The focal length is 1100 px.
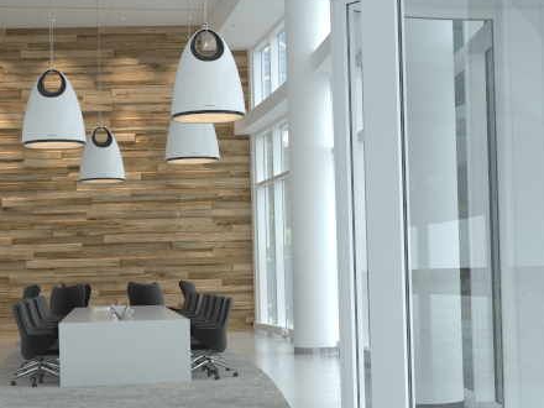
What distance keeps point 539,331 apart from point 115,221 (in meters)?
20.1

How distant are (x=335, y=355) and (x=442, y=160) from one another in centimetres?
1218

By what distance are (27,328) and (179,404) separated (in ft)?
12.0

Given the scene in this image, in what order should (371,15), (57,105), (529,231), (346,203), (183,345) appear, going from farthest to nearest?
1. (57,105)
2. (183,345)
3. (346,203)
4. (371,15)
5. (529,231)

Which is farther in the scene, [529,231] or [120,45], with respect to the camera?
[120,45]

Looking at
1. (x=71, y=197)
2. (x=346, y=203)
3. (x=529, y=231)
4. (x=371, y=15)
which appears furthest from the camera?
(x=71, y=197)

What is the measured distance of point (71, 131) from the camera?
14737 mm

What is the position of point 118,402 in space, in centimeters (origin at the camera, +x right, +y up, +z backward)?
(-151, -195, -1065)

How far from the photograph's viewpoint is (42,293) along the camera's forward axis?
23419mm

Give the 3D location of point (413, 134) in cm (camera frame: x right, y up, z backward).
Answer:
(56, 27, -439)

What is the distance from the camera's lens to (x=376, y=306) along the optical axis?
4461 millimetres

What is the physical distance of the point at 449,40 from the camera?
4.31 m

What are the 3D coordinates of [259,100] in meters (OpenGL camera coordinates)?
(-0.29, 2.23, -23.93)

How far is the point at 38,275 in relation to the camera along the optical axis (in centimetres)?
2343

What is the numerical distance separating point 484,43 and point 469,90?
182mm

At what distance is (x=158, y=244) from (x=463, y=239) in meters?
19.8

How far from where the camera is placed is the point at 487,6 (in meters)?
4.23

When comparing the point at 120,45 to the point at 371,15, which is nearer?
the point at 371,15

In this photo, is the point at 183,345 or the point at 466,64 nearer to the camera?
the point at 466,64

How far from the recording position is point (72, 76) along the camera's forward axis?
23824 millimetres

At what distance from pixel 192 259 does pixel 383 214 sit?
1952 centimetres

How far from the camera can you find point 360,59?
743cm

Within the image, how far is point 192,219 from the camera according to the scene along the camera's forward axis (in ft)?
78.4
